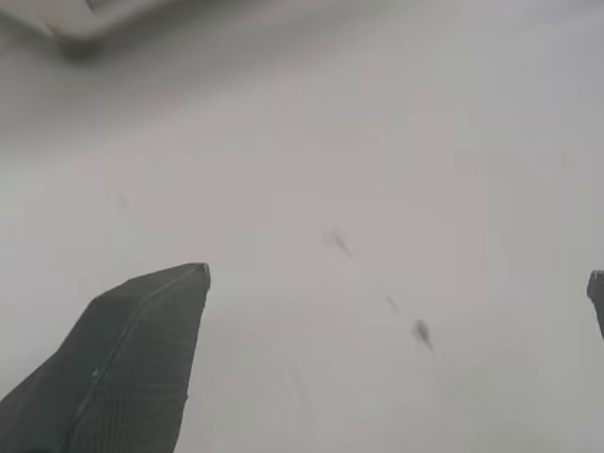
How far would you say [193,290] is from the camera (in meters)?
0.095

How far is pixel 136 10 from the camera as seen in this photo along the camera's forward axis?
0.873ft

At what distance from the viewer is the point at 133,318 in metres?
0.074

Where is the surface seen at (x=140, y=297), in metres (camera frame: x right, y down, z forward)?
(-0.022, 0.010, 0.078)

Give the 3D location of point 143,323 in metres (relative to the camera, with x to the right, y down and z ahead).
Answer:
(-0.020, 0.013, 0.075)

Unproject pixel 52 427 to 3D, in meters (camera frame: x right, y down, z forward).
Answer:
(-0.026, 0.021, 0.061)

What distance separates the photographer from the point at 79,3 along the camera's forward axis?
25.1 centimetres

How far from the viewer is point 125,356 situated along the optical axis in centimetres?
6.9

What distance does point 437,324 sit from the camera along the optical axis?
5.42 inches

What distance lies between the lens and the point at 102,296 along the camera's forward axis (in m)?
0.080

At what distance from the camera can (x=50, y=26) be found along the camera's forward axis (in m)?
0.260

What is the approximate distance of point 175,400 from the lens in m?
0.084
